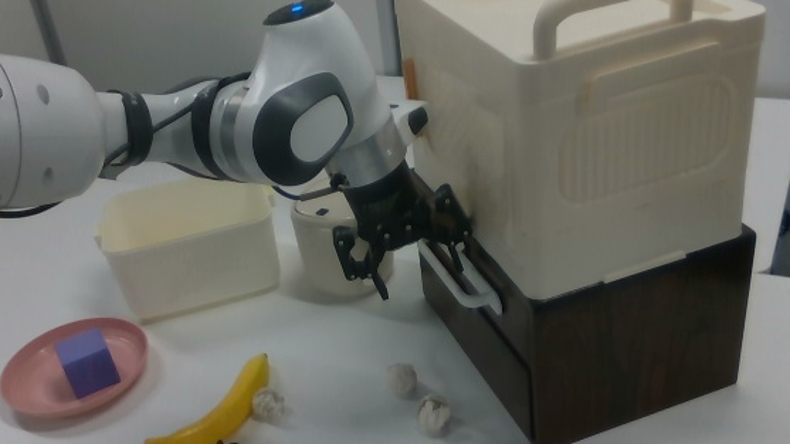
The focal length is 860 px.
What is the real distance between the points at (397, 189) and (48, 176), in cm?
37.9
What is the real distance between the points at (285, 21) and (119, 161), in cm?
19.3
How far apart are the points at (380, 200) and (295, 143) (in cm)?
15.4
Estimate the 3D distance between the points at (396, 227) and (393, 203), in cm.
5.2
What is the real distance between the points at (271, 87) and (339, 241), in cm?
22.9
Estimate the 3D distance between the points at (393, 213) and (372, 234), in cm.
5.3
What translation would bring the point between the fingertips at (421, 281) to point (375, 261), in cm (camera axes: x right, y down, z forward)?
-5.4, -2.3, -4.3
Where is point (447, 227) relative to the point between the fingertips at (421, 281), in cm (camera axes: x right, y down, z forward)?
2.7, -6.1, -3.0
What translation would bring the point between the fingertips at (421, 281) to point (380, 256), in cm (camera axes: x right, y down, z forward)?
-4.8, -2.9, -4.7
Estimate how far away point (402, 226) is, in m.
0.932
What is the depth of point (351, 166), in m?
0.848
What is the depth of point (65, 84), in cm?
60.4
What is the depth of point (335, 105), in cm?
77.6
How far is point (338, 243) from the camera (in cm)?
93.5
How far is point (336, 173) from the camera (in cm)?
86.2
